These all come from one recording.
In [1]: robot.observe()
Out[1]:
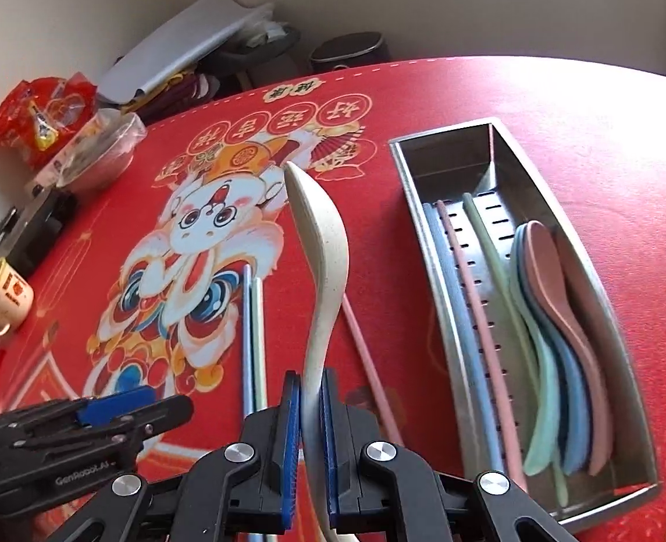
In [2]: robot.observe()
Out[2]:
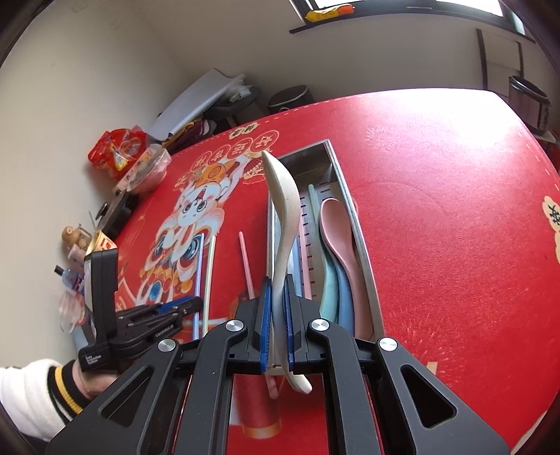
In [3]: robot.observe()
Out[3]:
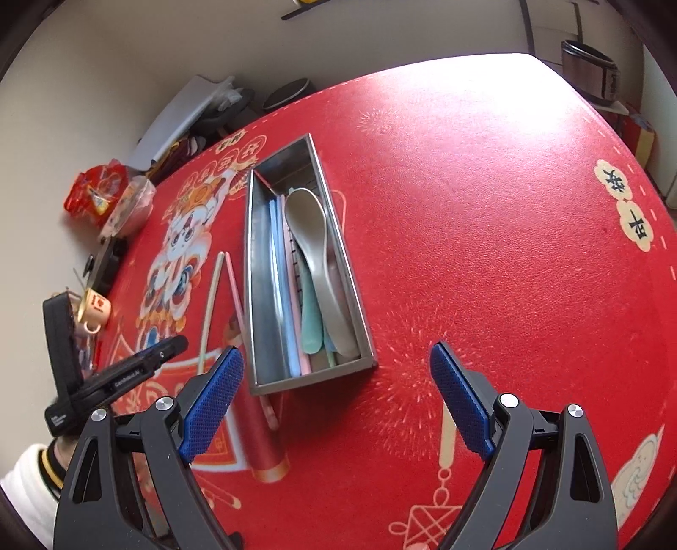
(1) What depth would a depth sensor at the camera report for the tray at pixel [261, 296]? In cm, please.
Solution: 22.6 cm.
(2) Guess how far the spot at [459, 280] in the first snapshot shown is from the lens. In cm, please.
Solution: 22.6 cm.
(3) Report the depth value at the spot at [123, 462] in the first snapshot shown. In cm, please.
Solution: 11.9 cm.
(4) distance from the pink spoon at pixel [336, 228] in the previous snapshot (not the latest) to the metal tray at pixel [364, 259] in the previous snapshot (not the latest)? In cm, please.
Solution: 4.7 cm.
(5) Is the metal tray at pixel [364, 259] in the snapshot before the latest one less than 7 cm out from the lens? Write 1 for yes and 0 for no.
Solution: 0
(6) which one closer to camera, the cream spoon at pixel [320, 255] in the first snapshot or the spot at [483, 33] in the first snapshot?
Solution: The cream spoon at pixel [320, 255] in the first snapshot.
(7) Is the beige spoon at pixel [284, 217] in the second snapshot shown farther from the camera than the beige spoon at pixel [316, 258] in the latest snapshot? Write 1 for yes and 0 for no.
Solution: 0
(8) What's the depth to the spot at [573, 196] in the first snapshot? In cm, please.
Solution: 23.8 cm.
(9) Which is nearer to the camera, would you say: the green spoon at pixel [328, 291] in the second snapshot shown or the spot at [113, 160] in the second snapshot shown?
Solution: The green spoon at pixel [328, 291] in the second snapshot shown.
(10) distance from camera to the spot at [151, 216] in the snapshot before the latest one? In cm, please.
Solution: 53.1 cm.
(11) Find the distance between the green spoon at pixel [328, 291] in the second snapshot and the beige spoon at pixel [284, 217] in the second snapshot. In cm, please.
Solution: 10.0 cm.
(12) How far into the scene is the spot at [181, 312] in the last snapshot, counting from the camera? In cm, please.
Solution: 32.4 cm.
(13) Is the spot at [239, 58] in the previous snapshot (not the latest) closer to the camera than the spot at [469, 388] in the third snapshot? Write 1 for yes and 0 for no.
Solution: 0
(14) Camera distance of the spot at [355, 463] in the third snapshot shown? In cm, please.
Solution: 15.6 cm.
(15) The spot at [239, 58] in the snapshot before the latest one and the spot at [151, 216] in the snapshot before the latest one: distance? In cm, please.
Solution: 105.6 cm.
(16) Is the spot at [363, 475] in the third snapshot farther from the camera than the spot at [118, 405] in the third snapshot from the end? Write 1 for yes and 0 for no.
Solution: 0
